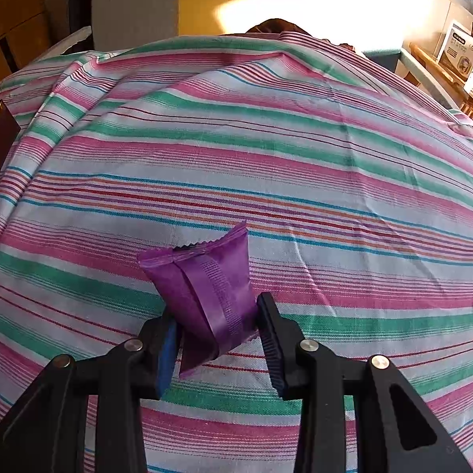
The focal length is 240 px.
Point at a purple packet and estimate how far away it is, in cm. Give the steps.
Pixel: (209, 278)
Endpoints: (192, 244), (225, 354)
Span in pixels = sqrt((225 - 192)^2 + (354 - 244)^2) = 115 px
Actual span ≈ 5.0 cm
Distance from the camera = focal length * actual span / span in pixels = 240 * 5.0 / 115 = 10.4 cm
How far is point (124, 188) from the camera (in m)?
0.161
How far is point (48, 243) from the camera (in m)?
0.139
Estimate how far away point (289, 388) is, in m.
0.064
